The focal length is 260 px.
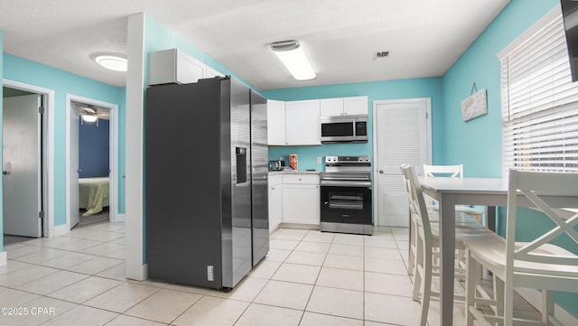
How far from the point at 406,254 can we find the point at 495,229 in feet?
3.15

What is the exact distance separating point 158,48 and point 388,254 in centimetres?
338

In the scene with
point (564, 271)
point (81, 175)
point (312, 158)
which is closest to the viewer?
point (564, 271)

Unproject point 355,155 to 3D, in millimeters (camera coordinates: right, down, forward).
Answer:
(1170, -127, 4508)

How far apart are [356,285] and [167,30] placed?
3139mm

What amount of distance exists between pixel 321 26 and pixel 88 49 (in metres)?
2.89

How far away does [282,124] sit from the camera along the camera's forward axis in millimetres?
4551

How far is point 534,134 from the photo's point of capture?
2033 millimetres

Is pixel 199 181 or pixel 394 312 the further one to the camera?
pixel 199 181

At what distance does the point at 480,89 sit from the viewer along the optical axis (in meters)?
2.87

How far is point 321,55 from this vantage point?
11.3 feet

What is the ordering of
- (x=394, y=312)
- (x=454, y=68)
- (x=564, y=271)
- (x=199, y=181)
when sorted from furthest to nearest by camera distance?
(x=454, y=68), (x=199, y=181), (x=394, y=312), (x=564, y=271)

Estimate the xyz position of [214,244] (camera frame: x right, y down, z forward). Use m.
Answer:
(-0.61, 0.67, 2.11)

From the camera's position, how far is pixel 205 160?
214 centimetres

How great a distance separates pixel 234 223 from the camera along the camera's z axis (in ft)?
7.26

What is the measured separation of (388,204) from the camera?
4.36m

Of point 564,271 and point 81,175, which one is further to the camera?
point 81,175

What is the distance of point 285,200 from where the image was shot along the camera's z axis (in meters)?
4.29

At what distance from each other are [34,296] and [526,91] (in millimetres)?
4305

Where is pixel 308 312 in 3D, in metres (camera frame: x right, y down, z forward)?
(0.14, 1.07, 1.84)

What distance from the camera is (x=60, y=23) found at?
2600mm

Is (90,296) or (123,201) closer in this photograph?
(90,296)

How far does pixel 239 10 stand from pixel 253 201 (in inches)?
72.2
